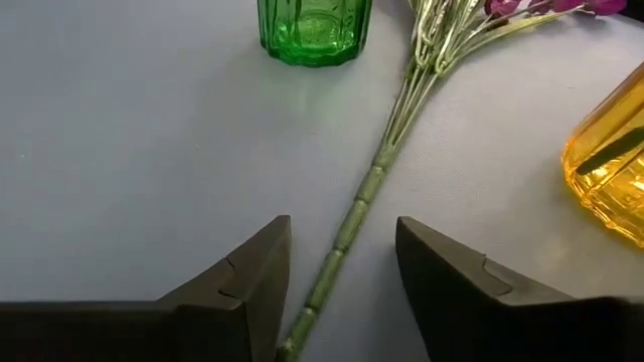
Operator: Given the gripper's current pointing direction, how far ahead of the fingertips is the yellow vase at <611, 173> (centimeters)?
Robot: Roughly 0.8 centimeters.
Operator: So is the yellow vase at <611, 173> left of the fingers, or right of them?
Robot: Right, as far as I can tell.
